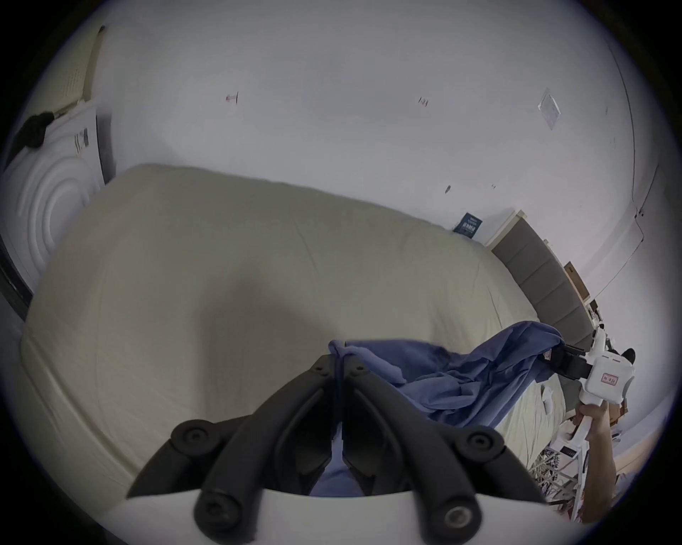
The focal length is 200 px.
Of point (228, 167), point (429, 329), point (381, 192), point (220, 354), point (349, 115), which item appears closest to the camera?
point (220, 354)

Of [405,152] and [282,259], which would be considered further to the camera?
[405,152]

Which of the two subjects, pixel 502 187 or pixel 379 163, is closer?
pixel 379 163

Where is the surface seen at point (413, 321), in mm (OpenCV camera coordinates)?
(172, 117, 455)

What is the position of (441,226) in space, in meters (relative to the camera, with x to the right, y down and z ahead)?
(0.553, -0.259, 1.006)

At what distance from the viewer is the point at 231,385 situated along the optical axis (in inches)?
9.66

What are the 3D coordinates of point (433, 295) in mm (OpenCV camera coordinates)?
(268, 65, 546)

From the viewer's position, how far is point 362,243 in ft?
1.90

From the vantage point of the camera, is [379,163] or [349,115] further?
[379,163]

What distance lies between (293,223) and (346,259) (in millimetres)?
180

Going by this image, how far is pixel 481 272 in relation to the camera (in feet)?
2.58

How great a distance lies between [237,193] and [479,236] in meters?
1.34

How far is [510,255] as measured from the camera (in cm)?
94.4

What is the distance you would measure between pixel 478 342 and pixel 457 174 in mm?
737

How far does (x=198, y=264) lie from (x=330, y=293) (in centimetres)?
28.6

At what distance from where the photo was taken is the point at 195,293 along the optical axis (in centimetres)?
30.7

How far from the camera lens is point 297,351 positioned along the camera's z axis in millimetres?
322

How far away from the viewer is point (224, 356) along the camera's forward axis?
10.54 inches

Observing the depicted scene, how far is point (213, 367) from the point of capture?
0.25 m

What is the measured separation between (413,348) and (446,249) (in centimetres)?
55.6

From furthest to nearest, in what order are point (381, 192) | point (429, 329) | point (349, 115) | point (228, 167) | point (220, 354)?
1. point (381, 192)
2. point (228, 167)
3. point (349, 115)
4. point (429, 329)
5. point (220, 354)

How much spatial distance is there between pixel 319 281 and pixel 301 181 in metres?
0.49

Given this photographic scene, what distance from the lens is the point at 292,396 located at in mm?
70
